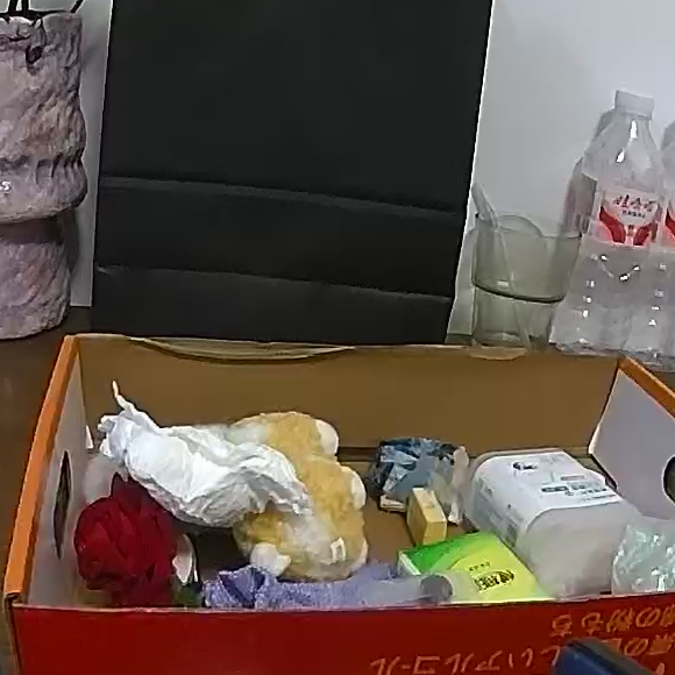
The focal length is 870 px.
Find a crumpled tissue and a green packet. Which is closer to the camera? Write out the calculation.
Crumpled tissue: at (204, 462), depth ≈ 33.8 cm
Green packet: at (471, 569), depth ≈ 37.6 cm
Compare the depths: 33.8 < 37.6
Closer to the camera: crumpled tissue
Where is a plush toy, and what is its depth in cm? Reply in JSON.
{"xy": [303, 494], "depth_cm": 34.5}
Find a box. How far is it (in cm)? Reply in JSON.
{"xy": [402, 668], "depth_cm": 29.2}
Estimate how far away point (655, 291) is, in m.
0.69
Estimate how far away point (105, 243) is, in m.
0.60
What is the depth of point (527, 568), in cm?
38.8
